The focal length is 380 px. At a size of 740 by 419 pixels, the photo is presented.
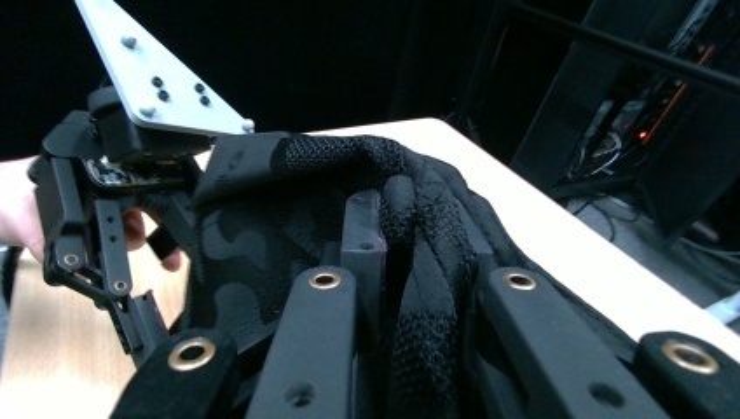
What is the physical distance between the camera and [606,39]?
108.4cm

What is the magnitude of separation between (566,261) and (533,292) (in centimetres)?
42.1

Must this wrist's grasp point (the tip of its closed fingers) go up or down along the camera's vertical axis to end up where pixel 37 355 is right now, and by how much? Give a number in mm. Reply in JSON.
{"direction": "down", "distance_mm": 100}

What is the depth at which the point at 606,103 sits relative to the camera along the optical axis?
4.666 ft

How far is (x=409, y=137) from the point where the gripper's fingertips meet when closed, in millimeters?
535

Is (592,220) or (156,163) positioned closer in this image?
(156,163)

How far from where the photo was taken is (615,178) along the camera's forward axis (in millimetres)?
1606

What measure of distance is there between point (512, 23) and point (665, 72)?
498 mm

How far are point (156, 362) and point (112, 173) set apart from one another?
171 mm

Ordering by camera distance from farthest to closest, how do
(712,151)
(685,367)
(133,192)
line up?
(712,151) > (133,192) > (685,367)

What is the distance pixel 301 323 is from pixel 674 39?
1980 millimetres

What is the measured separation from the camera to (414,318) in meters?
0.074

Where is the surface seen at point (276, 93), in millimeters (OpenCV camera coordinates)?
(-259, -324, 1060)

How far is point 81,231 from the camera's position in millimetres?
176

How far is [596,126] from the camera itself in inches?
58.01

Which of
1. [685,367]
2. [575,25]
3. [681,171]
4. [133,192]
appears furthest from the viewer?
[681,171]

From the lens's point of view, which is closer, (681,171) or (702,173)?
(702,173)

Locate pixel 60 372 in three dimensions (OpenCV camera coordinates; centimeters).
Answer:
(-21.8, 11.6, 26.6)

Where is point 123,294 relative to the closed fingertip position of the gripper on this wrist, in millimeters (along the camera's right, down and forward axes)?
(-121, 32, 59)

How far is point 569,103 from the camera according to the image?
4.309 ft

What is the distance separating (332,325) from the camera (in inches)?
2.43

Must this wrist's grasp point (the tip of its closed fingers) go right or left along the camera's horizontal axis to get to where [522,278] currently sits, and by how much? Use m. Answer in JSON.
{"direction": "right", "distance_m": 0.021}

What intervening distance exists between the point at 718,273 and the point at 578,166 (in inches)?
25.31

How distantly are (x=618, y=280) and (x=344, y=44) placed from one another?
92.4 cm

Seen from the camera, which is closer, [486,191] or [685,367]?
[685,367]

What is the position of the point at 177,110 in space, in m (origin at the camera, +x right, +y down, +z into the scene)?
(-0.092, -0.047, 0.182)

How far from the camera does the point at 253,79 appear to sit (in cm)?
100.4
